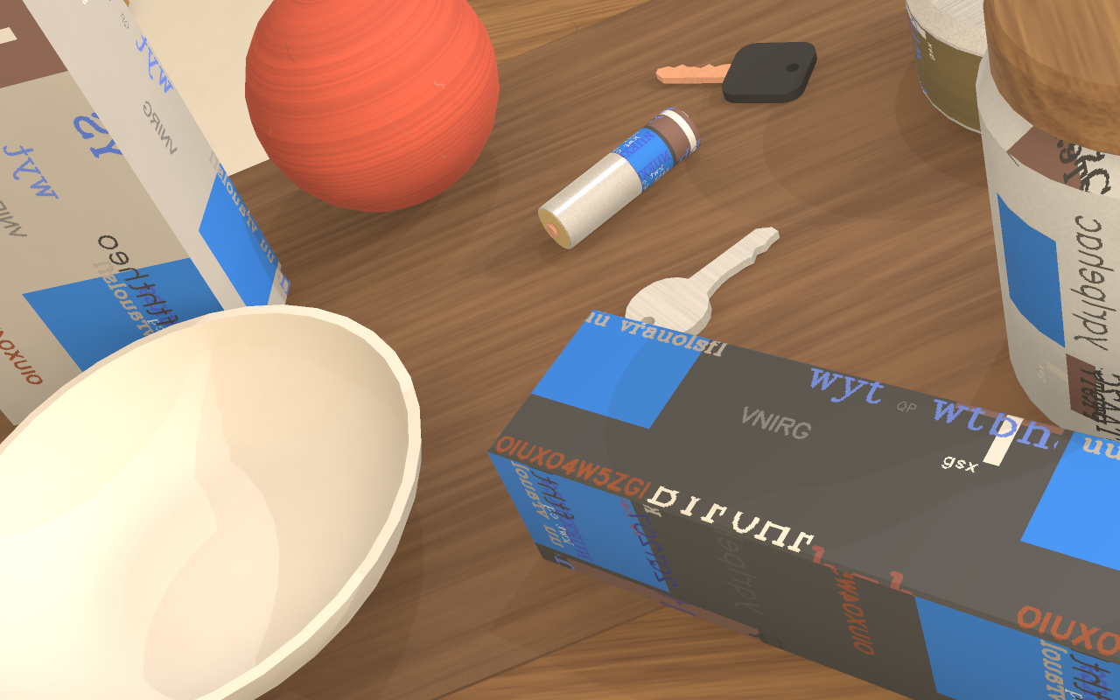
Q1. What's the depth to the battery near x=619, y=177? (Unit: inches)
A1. about 15.9 inches

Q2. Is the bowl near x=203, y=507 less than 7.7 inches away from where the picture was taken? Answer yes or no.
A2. no

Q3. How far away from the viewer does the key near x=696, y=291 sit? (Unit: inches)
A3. about 14.8 inches

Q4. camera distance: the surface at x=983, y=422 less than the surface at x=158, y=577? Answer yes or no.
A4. yes

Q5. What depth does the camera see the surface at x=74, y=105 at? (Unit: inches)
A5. about 13.5 inches

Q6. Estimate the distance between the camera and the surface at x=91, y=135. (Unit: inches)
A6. about 13.7 inches

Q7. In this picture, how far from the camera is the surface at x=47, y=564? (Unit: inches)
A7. about 14.5 inches

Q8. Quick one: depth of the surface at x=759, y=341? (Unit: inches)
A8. about 14.2 inches

